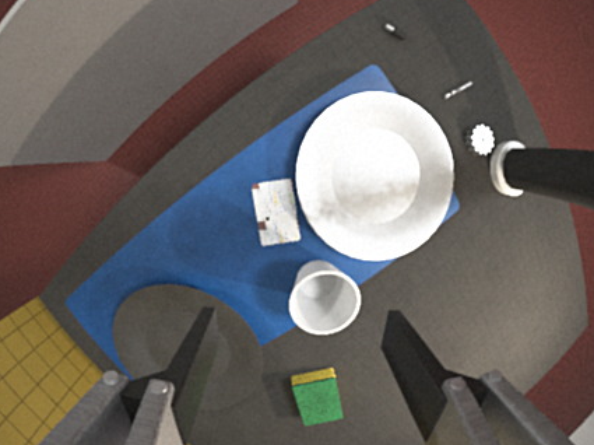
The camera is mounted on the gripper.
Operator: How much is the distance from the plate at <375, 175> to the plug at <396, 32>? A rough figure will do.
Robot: approx. 0.22 metres
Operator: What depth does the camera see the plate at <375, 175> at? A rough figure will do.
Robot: approx. 0.40 metres
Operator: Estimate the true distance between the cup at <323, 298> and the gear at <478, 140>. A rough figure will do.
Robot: approx. 0.34 metres
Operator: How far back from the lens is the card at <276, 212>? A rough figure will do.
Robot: approx. 0.40 metres
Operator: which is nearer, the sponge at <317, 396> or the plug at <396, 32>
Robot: the plug
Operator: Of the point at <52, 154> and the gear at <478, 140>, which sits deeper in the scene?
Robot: the point at <52, 154>
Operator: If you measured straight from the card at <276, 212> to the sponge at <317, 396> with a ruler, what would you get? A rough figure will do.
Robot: approx. 0.32 metres
